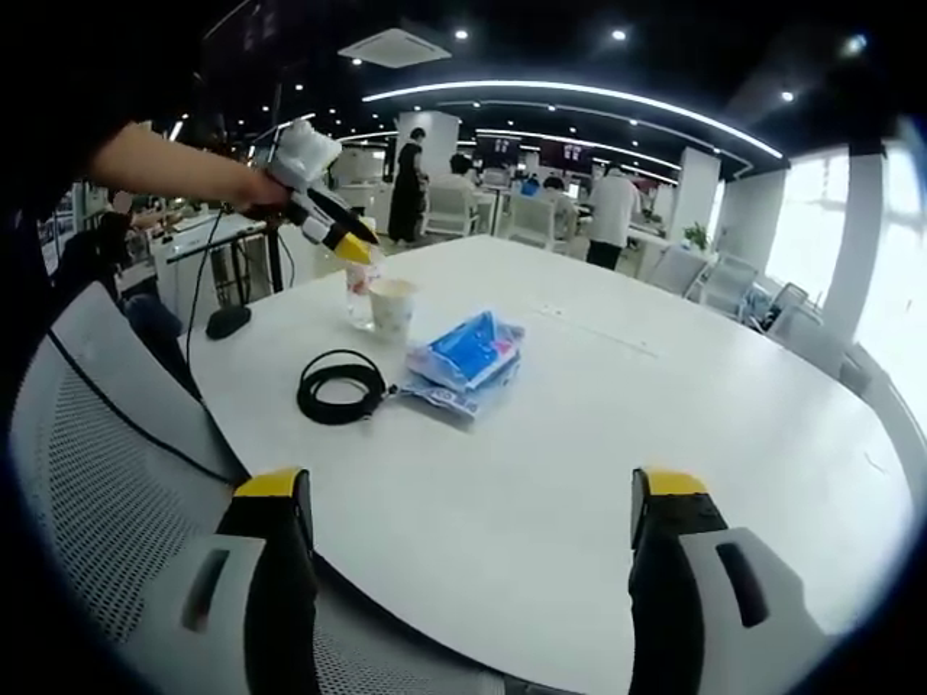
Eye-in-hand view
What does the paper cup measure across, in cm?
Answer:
The span of the paper cup from edge to edge is 5.9 centimetres.
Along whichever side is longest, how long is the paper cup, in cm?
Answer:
Judging from the image, the paper cup is about 8.9 centimetres long.
